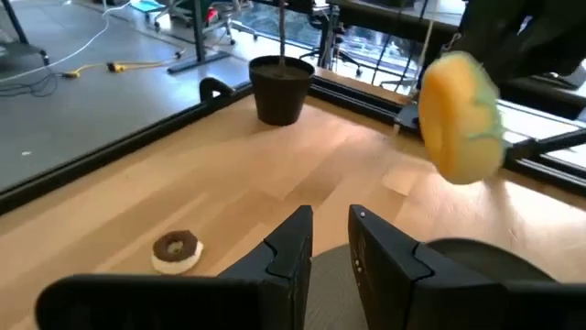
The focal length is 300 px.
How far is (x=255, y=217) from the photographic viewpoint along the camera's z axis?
382 millimetres

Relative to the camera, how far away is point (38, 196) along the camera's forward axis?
1.209 feet

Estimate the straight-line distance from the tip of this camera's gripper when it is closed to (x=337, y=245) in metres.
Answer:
0.266

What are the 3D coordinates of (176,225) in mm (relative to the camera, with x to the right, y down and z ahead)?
(-145, 70, 357)

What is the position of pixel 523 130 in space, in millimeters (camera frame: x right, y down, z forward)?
(503, -83, 648)

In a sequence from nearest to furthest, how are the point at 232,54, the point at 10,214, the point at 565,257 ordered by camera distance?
the point at 10,214 → the point at 565,257 → the point at 232,54

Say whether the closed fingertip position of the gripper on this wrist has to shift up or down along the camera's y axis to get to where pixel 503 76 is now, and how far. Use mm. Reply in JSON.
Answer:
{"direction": "up", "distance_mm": 82}

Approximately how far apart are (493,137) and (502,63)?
0.200ft

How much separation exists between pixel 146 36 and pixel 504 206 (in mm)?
4461

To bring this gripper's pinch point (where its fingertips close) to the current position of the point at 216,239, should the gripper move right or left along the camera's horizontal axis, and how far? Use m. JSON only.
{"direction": "left", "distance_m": 0.103}

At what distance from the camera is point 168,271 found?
0.983 feet

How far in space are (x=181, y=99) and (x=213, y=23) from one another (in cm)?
198.0

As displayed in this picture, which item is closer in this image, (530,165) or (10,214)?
(10,214)

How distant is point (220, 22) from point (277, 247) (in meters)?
4.556

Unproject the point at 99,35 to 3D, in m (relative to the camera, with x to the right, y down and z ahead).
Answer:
(-2.450, -1.653, 3.656)

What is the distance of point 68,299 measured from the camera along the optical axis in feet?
0.111

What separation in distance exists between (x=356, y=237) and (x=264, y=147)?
1.413ft

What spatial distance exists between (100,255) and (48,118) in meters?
2.363

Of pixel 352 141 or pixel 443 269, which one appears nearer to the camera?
pixel 443 269

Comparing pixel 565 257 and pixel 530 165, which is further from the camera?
pixel 530 165

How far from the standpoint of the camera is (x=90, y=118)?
2133 mm

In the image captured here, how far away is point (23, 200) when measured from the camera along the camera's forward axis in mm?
357

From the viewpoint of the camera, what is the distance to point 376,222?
3.52 inches

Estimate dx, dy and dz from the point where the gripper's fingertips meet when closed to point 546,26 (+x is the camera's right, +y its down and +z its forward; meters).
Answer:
(0.147, -0.108, 0.075)

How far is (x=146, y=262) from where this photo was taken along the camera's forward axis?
314 millimetres

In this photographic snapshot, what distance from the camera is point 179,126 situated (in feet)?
1.742

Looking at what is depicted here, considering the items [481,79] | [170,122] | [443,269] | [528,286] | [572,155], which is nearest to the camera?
[528,286]
